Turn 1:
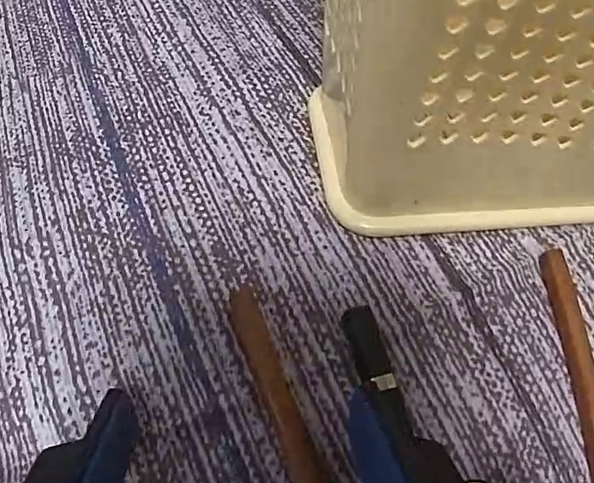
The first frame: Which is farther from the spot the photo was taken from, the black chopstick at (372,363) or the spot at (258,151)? The spot at (258,151)
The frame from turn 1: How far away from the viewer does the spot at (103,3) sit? 0.207 meters
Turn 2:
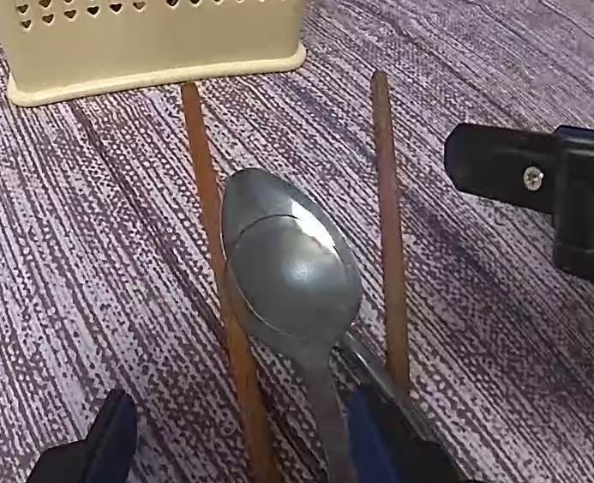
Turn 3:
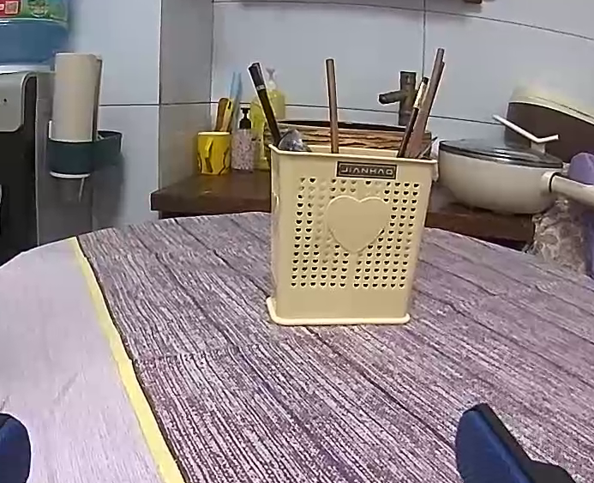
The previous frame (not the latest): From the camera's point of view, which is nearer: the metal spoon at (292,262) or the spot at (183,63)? The metal spoon at (292,262)
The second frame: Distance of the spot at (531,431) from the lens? 0.137 meters
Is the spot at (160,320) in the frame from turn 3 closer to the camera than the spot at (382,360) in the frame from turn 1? No
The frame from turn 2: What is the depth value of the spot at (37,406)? 0.123 meters
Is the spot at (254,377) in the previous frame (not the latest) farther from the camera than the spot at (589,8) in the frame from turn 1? Yes
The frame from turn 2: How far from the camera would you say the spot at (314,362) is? 0.142 meters
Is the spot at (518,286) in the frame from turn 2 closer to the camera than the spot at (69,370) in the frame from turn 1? No
